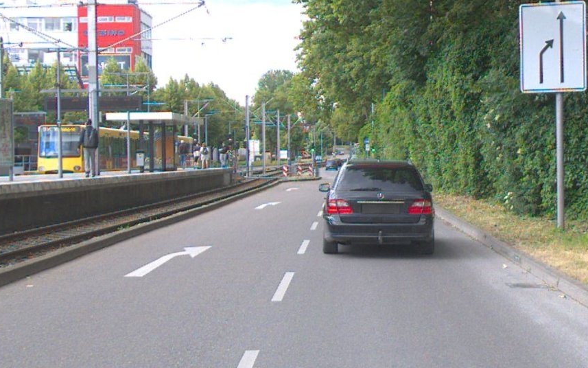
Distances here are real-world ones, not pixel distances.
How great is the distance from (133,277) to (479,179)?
789 inches

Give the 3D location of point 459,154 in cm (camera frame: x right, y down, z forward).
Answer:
(522, -91, 3479)

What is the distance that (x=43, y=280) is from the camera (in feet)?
46.5

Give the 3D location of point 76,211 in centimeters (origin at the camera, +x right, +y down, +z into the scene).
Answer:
(-641, 79, 3374)

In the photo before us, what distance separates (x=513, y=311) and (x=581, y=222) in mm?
11352

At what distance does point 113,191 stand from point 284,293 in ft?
87.7

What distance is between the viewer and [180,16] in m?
42.9

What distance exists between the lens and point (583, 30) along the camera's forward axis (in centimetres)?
2038

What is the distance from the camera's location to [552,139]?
23124 millimetres

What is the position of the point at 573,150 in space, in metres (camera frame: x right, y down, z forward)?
(5.88, -0.66, 22.88)

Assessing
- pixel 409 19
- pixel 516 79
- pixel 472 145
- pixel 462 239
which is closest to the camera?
pixel 462 239

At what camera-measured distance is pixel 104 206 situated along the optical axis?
37.2m

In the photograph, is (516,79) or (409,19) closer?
(516,79)

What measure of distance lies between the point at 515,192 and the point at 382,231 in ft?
29.6

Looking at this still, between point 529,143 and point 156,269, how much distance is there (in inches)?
444

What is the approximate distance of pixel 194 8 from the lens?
42.9 metres

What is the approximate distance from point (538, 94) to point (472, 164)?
9550mm

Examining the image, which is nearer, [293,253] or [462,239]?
[293,253]

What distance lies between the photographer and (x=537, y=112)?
23.5 metres

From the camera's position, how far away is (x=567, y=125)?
23.0m

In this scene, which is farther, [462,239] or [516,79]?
[516,79]

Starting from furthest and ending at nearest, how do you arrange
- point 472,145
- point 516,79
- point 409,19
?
point 409,19
point 472,145
point 516,79

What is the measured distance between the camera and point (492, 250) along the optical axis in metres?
18.3
